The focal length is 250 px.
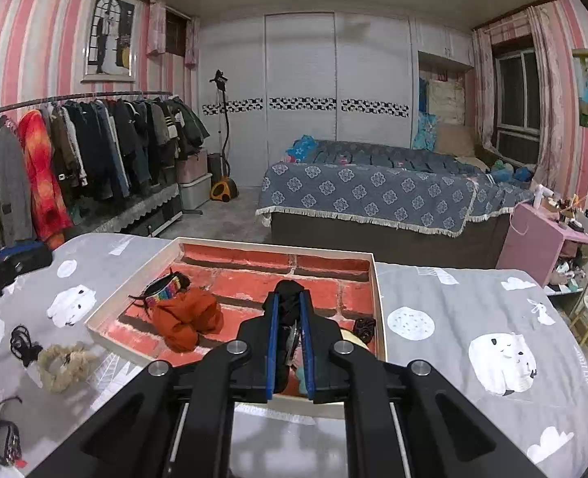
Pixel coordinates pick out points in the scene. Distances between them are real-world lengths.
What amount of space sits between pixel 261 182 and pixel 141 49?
2.40 metres

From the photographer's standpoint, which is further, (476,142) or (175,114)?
(476,142)

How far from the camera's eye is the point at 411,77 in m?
2.51

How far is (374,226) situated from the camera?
140.7cm

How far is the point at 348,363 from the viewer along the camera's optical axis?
2.64 inches

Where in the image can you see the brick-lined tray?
(374, 303)

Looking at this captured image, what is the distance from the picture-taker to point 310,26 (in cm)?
240.0

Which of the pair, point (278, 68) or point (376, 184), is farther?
point (278, 68)

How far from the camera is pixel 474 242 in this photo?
1.35m

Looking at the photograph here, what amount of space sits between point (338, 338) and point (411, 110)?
11.459 feet

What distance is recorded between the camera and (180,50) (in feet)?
7.91

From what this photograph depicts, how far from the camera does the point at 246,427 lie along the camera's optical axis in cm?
16.7

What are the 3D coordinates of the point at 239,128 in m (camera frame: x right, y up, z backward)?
(-0.743, 1.519, -3.169)

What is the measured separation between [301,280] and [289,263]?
4.2cm

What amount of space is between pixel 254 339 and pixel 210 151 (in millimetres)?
3625

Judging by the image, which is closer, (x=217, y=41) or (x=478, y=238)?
(x=478, y=238)

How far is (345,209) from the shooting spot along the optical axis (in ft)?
4.54

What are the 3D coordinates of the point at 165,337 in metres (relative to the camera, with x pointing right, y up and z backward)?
(-0.127, -0.098, -0.215)
